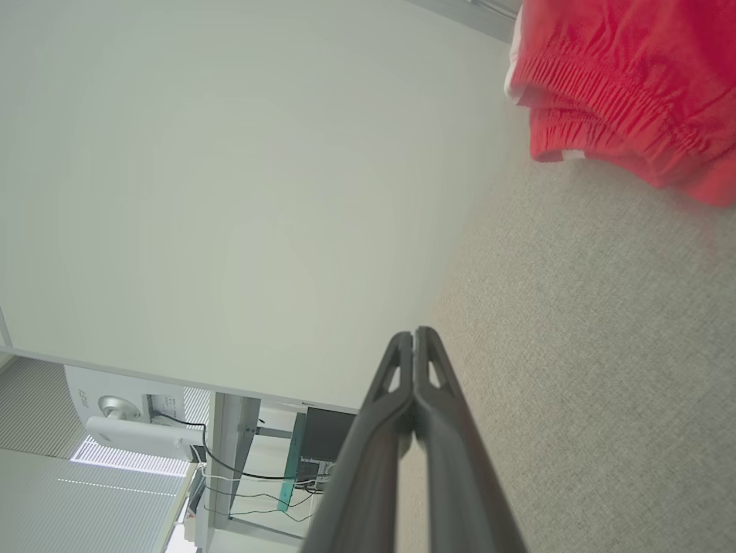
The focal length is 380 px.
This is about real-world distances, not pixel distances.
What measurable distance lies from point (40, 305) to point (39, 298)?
2.2 centimetres

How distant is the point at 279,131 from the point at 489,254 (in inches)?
21.62

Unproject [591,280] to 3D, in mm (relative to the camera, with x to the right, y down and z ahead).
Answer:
(127, 2, 203)

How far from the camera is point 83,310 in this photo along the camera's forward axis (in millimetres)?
951

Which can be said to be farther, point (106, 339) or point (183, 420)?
point (183, 420)

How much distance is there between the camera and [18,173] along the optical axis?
2.624 ft

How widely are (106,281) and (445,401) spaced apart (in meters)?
1.028

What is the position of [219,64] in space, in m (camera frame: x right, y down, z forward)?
(-0.251, -0.361, 0.705)

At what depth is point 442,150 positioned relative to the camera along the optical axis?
0.750 meters

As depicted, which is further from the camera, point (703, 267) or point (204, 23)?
point (204, 23)

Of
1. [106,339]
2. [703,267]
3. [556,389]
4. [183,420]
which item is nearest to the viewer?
[703,267]

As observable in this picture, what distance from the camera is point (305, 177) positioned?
0.790m

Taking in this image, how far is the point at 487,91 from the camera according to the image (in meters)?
0.698

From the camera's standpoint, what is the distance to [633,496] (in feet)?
0.492

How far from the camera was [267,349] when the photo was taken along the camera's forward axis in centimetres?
99.9

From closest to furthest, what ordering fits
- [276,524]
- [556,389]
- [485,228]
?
[556,389]
[485,228]
[276,524]

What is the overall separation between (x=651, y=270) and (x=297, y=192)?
713mm

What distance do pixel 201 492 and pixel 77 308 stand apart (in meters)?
0.781

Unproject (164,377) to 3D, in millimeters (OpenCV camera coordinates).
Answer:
(-531, 267, 1040)

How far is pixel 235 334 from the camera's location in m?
0.978

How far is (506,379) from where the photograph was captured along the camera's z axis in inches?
10.24

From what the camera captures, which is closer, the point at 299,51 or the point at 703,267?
the point at 703,267

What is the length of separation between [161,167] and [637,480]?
0.872 m
